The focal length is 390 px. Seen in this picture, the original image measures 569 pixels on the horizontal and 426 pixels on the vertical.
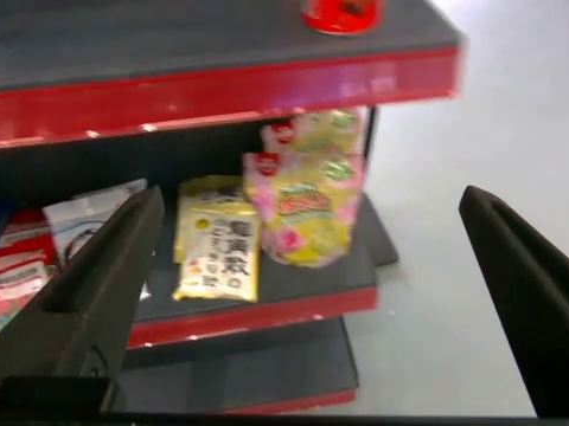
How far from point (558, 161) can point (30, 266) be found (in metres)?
1.724

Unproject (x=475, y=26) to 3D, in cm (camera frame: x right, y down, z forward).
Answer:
(97.7, -95.2, 198.5)

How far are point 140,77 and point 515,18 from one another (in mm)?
2359

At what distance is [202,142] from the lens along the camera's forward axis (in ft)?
2.398

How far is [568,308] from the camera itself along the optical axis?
0.082 metres

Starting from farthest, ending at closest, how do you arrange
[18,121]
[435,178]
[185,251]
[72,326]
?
[435,178], [185,251], [18,121], [72,326]

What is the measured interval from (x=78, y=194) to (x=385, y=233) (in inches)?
34.95

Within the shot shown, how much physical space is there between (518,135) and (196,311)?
151.2 centimetres

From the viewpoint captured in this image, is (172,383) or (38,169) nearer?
(38,169)

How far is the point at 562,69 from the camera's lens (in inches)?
71.04

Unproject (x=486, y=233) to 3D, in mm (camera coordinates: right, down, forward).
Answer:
(58, 6, 113)

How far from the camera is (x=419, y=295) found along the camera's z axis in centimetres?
115.6

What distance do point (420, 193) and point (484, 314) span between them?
45.8 centimetres

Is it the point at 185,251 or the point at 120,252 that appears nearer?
the point at 120,252

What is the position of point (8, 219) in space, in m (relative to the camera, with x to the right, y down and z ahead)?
(-0.528, 0.013, 0.737)

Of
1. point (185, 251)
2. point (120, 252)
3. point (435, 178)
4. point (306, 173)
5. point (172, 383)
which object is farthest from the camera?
point (435, 178)

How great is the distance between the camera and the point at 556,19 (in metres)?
2.024

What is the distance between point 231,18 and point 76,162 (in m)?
0.502

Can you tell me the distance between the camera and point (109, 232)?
0.101 m

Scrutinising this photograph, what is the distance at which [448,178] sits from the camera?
1.434m

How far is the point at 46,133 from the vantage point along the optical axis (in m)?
0.293

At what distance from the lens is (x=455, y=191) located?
1.397 metres

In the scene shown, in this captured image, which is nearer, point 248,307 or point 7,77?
point 7,77
